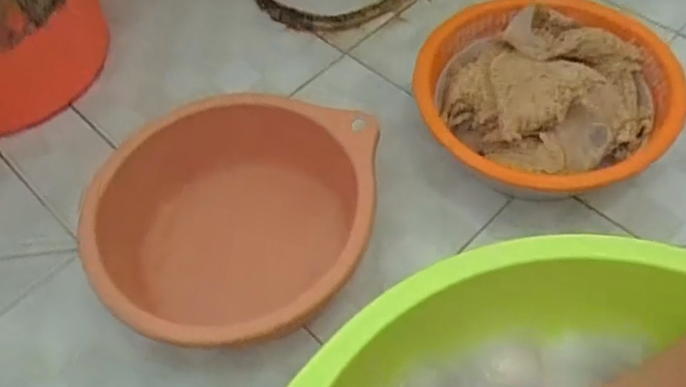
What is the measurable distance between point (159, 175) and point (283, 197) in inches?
4.73

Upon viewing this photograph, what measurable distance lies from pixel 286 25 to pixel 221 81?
118 millimetres

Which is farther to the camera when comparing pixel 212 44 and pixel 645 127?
pixel 212 44

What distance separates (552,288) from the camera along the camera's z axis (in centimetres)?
46.1

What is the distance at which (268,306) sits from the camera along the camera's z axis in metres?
0.61

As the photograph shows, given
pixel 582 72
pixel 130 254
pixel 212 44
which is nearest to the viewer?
pixel 130 254

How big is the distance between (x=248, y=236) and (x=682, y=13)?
2.066 feet

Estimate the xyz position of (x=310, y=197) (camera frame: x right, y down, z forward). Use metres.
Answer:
(-0.031, 0.004, 0.615)

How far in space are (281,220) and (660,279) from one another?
32.8 cm

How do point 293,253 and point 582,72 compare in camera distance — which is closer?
point 293,253

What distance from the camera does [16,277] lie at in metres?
0.68

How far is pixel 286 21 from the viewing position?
85.6cm

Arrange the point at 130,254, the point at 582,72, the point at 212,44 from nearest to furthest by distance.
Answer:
the point at 130,254 < the point at 582,72 < the point at 212,44

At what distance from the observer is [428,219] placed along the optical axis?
72.0cm

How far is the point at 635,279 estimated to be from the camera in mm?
448

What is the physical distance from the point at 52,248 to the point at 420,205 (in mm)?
407

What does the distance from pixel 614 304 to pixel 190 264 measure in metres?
0.38

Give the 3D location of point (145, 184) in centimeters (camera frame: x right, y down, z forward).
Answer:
(-18.7, -0.9, 60.3)

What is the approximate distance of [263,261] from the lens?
612 millimetres

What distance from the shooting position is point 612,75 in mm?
685

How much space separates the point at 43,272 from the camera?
26.72 inches

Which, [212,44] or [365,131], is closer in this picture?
[365,131]

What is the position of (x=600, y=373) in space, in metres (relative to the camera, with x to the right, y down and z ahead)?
(0.199, 0.139, 0.491)
